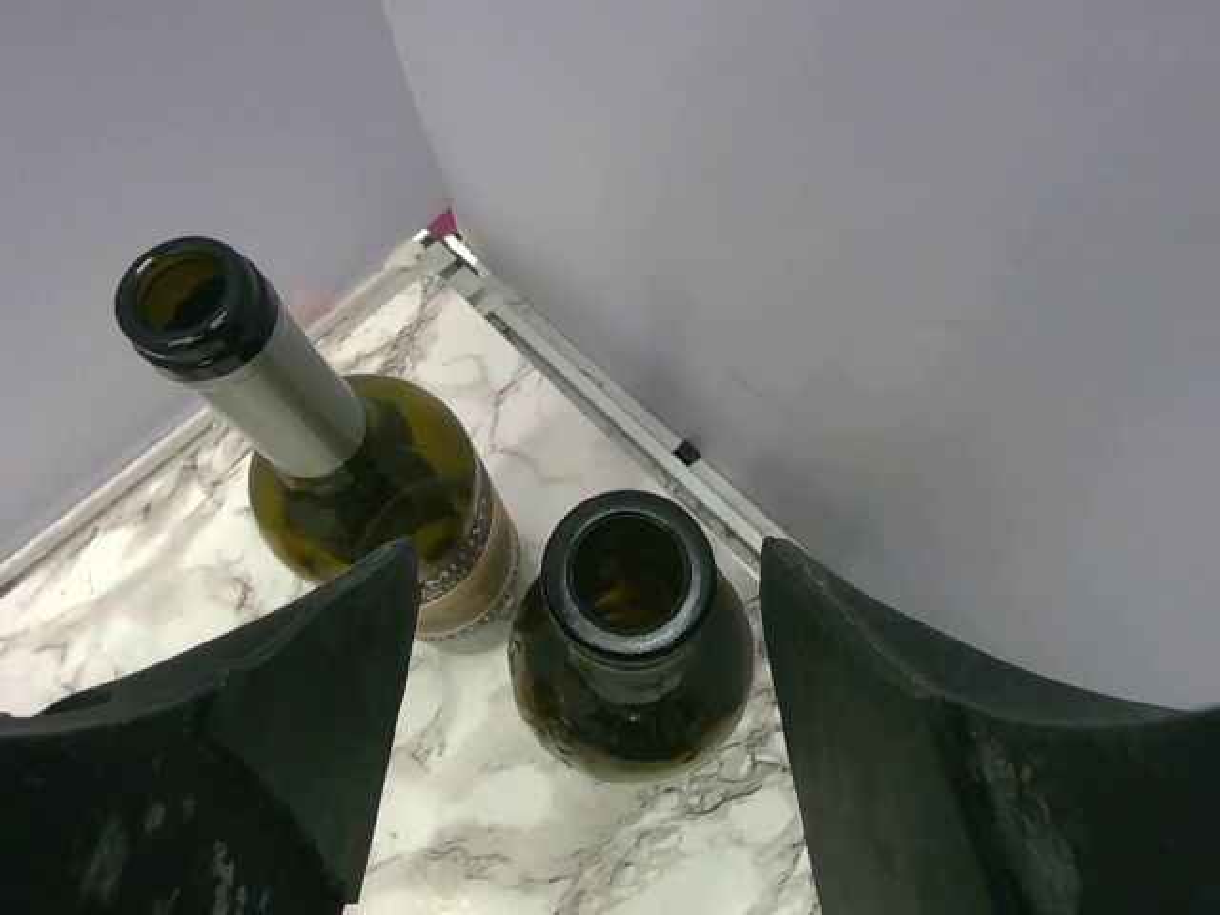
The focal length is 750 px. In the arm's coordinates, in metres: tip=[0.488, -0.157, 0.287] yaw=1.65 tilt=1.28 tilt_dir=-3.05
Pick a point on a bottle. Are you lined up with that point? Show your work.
Bottle: pixel (363, 462)
Spot straight below the gripper: (586, 560)
Offset right in the image: about -0.069 m
Offset up in the image: about 0.045 m
Image right, in the arm's axes = (cos(yaw), sin(yaw)) = (cos(1.65), sin(1.65)) = (-0.079, 0.997)
Image up, in the arm's axes = (-sin(yaw), cos(yaw)) = (-0.997, -0.079)
Move = offset right * image right + offset up * image up = -0.069 * (-0.079, 0.997) + 0.045 * (-0.997, -0.079) = (-0.039, -0.072) m
Target = tip + move = (0.488, -0.157) + (-0.039, -0.072) = (0.449, -0.229) m
Length of the move = sqrt((-0.039)^2 + (-0.072)^2) = 0.082 m
Lined up (within 0.02 m)? 0.082 >= 0.02, so no
